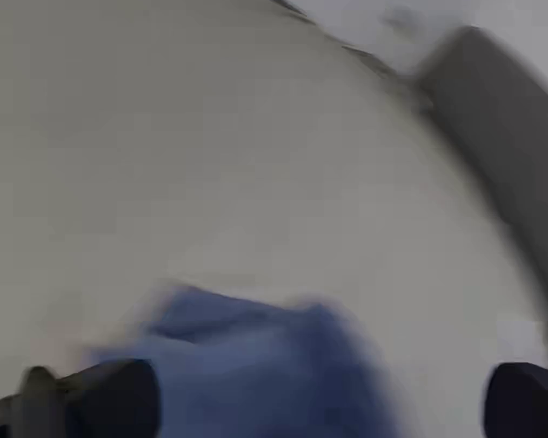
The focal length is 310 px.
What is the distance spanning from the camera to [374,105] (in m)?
0.617

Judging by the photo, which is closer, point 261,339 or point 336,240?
point 261,339

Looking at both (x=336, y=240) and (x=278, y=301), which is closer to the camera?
(x=278, y=301)

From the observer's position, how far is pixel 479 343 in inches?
11.44

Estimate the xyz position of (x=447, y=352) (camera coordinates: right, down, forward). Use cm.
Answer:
(17.9, 14.5, 27.1)

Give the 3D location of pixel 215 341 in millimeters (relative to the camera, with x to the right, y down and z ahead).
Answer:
(-45, 90, 215)

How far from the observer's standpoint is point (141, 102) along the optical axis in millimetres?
349

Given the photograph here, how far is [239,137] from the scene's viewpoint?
372mm

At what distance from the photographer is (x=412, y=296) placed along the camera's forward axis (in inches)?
12.10

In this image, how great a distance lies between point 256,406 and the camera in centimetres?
19.2

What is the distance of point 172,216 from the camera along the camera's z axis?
27.1cm

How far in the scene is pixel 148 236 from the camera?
0.251 m

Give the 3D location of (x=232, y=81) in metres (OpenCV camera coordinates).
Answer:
(-0.071, -0.213, 0.451)

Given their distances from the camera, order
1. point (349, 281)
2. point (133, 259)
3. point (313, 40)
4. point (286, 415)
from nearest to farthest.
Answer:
point (286, 415) < point (133, 259) < point (349, 281) < point (313, 40)

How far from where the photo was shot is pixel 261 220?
0.998 feet

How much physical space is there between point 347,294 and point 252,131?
0.236 meters

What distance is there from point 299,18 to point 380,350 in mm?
1000

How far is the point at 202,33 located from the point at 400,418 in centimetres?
67.4

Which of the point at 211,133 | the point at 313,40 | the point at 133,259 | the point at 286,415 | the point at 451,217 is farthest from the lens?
the point at 313,40

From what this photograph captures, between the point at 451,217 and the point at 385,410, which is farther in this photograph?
the point at 451,217

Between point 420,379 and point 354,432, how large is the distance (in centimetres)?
9.0

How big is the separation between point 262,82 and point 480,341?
0.502 metres

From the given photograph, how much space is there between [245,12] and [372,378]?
867 millimetres
